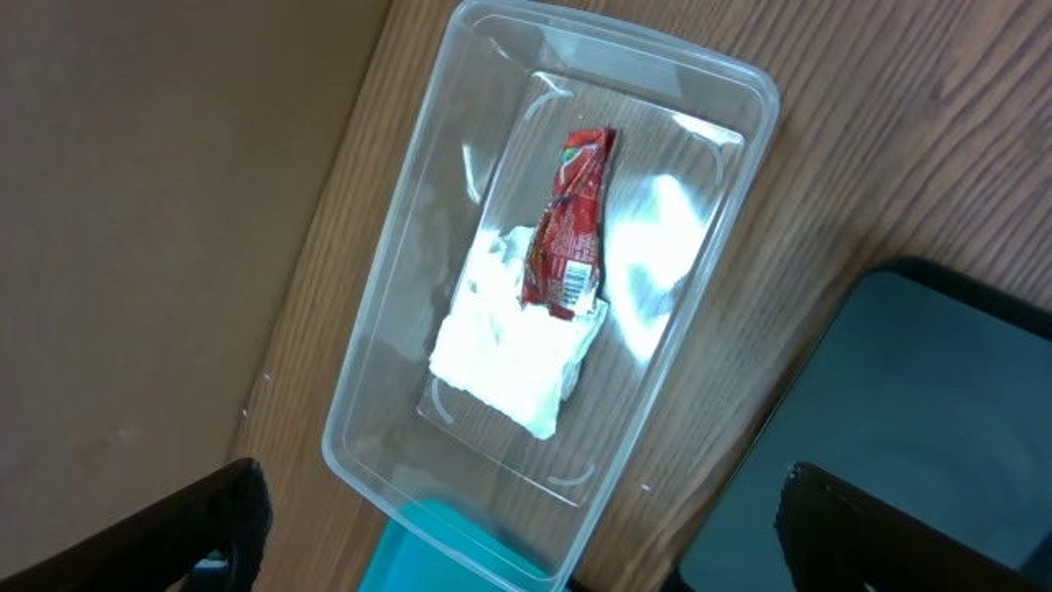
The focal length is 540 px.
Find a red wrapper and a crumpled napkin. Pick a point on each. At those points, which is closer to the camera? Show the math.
Red wrapper: pixel (571, 222), depth ≈ 35.1 cm
Crumpled napkin: pixel (502, 346), depth ≈ 39.1 cm
Depths: 35.1 < 39.1
Answer: red wrapper
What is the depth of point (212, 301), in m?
0.432
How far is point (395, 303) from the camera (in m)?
0.368
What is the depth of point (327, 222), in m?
0.474
